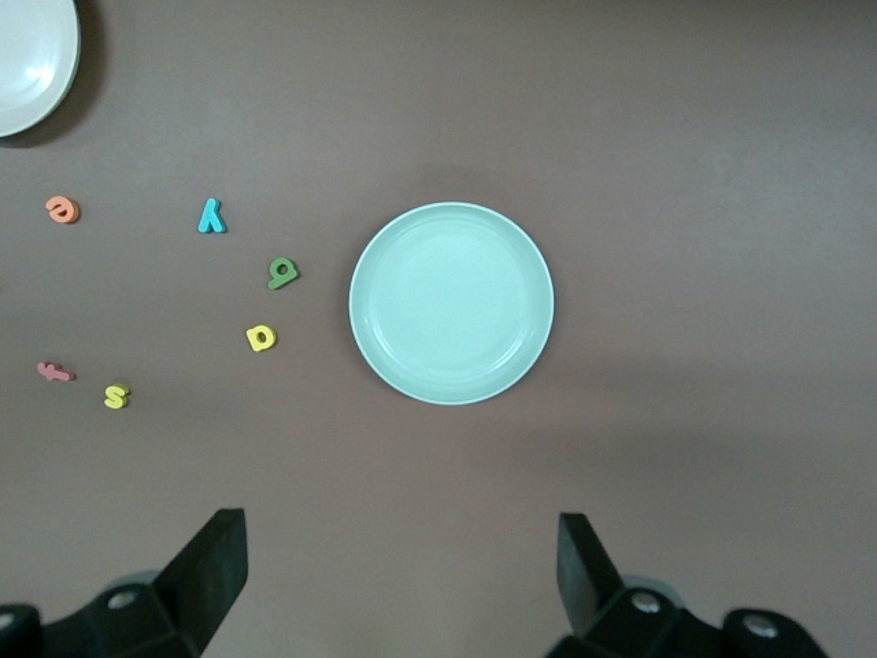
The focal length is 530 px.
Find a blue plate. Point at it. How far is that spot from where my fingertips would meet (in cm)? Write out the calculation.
Where the fingertips would meet: pixel (407, 524), depth ≈ 16.4 cm
Blue plate: pixel (452, 294), depth ≈ 53.4 cm
Forward = object depth - fingertip depth = 53.4 - 16.4 = 37.0 cm
Right of the fingertips ≈ 2.2 cm
Down from the fingertips ≈ -9.7 cm
Distance = sqrt(forward^2 + right^2 + down^2) = sqrt(37.0^2 + 2.2^2 + (-9.7)^2) = 38.3 cm
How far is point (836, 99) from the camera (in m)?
0.51
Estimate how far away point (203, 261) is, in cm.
53.4
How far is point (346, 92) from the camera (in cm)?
50.6
